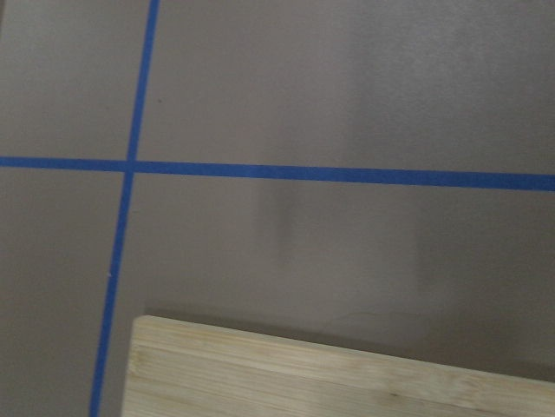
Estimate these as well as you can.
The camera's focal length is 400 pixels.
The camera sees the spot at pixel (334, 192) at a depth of 28 centimetres.
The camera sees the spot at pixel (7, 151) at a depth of 39 centimetres.
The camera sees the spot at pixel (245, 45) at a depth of 32 centimetres.
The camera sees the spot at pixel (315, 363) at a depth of 26 centimetres.
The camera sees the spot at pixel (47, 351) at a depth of 35 centimetres.
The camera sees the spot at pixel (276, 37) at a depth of 31 centimetres.
